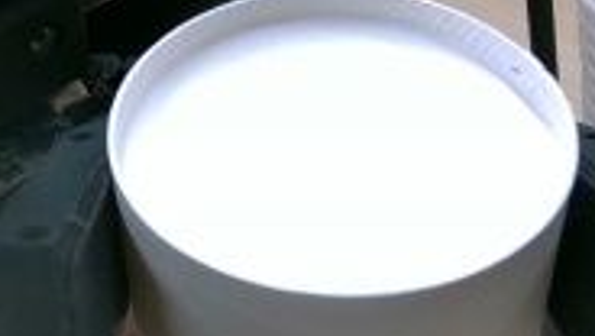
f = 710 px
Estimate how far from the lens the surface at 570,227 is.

Around 8.9 centimeters

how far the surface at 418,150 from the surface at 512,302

Around 2.0 centimeters

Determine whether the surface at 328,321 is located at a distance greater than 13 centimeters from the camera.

No

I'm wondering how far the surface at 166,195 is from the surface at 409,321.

Around 2.9 centimeters

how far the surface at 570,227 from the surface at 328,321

Around 3.8 centimeters

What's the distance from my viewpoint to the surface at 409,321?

Around 7.0 centimeters

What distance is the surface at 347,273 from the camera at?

Around 7.0 centimeters

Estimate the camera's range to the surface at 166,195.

Around 7.8 centimeters

